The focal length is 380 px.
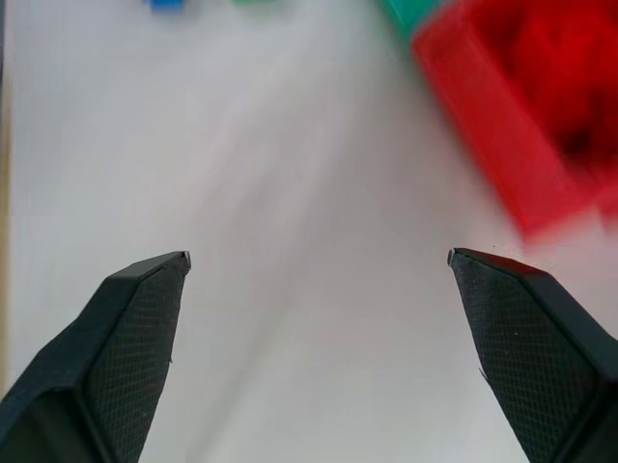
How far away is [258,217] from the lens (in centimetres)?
18.9

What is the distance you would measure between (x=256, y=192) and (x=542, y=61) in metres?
0.14

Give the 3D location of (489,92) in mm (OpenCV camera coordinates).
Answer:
(83, -62, 169)

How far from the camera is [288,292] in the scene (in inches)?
6.68

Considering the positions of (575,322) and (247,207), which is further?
(247,207)

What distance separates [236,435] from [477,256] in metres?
0.11

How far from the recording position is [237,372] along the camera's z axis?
15.1 cm

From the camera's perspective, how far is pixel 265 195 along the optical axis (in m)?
0.20

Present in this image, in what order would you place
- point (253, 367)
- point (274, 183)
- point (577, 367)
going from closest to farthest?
1. point (577, 367)
2. point (253, 367)
3. point (274, 183)

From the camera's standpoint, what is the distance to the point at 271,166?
20.2 centimetres

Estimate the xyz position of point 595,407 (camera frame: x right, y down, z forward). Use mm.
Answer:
(43, 26, 56)

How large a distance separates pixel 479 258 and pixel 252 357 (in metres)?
0.10

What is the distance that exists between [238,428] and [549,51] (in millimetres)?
199

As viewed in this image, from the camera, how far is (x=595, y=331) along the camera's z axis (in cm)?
6.1

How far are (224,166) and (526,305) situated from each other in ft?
0.54

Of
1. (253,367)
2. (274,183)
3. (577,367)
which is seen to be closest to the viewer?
(577,367)

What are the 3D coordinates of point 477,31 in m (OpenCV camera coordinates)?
(0.083, -0.095, 0.180)

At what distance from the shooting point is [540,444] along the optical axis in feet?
0.21

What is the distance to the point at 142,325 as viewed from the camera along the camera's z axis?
7.2 cm

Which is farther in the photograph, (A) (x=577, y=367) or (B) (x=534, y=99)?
(B) (x=534, y=99)

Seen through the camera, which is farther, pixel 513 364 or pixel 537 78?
pixel 537 78

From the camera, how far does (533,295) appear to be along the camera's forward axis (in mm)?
69
